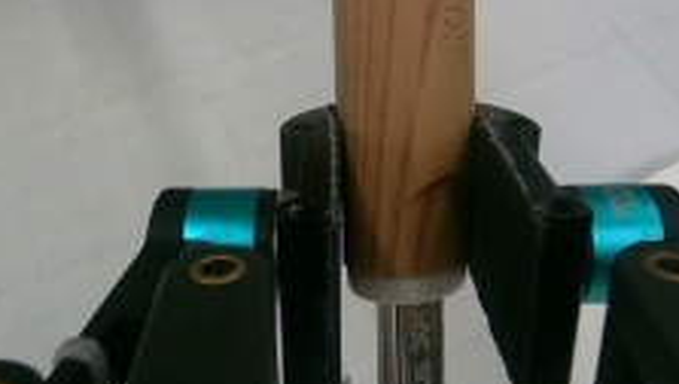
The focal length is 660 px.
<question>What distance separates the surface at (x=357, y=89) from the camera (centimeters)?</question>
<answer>around 9.0 cm</answer>
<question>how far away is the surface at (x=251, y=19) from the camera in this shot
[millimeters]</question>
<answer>around 349 mm</answer>
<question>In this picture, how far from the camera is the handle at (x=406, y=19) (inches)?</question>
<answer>around 3.4 in</answer>
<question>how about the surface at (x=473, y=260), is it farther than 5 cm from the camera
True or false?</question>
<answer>true</answer>
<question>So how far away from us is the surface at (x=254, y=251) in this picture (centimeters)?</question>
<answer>around 7.0 cm</answer>
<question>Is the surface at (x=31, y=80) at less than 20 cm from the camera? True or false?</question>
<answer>false</answer>
